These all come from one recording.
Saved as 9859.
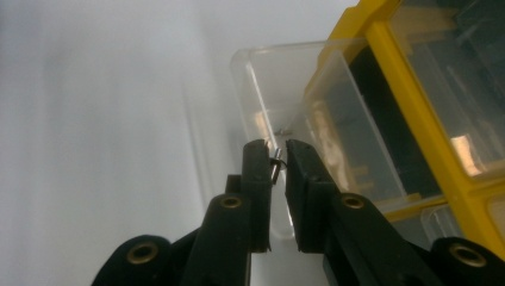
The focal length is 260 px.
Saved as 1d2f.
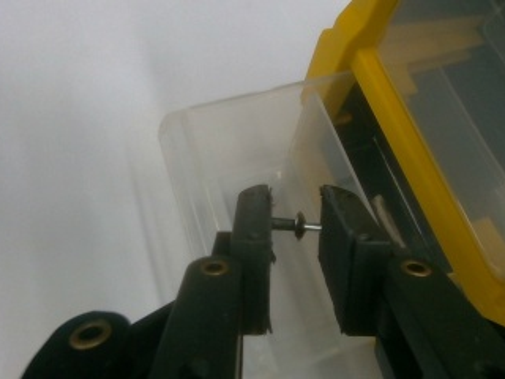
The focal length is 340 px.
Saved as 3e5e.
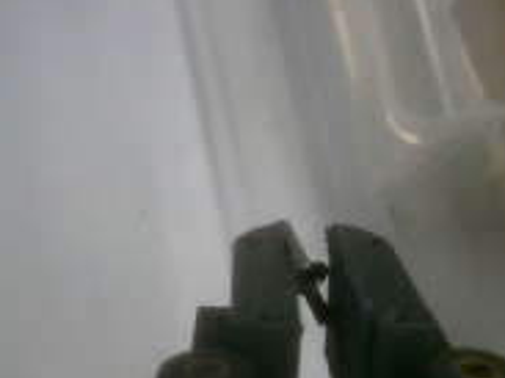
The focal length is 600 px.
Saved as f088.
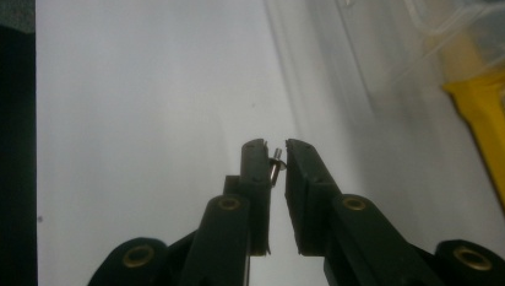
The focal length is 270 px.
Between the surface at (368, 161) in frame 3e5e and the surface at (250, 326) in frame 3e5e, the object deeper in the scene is the surface at (368, 161) in frame 3e5e.
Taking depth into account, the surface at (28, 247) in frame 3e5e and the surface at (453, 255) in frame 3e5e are 5.8 in apart.
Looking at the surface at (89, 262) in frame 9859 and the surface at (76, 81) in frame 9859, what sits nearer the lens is the surface at (89, 262) in frame 9859.
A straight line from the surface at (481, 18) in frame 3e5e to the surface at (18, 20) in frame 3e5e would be 6.8 in long.
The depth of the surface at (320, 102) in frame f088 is 7.7 in.
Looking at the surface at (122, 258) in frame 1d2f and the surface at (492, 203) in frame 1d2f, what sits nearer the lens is the surface at (492, 203) in frame 1d2f.
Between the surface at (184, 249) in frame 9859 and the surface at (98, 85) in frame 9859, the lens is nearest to the surface at (184, 249) in frame 9859.
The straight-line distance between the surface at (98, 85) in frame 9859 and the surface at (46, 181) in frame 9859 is 3.9 in.
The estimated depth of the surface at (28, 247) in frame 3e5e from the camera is 7.9 in.
